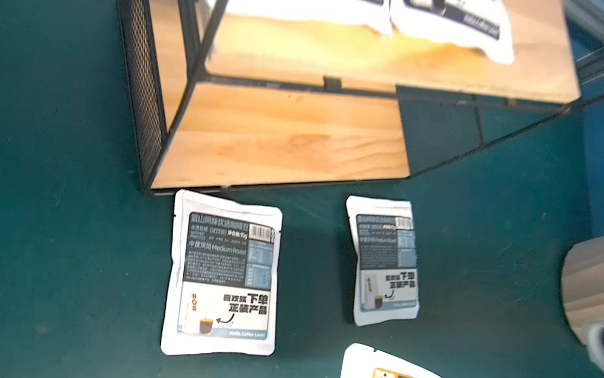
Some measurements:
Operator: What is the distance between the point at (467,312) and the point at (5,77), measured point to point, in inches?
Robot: Roughly 19.6 in
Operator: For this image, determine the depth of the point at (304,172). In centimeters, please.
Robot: Roughly 32.9 cm
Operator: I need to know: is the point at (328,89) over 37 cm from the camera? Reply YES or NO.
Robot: NO
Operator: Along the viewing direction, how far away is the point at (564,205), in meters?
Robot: Roughly 0.580 m
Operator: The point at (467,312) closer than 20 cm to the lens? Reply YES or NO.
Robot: NO
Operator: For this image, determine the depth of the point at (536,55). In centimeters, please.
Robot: Roughly 25.9 cm
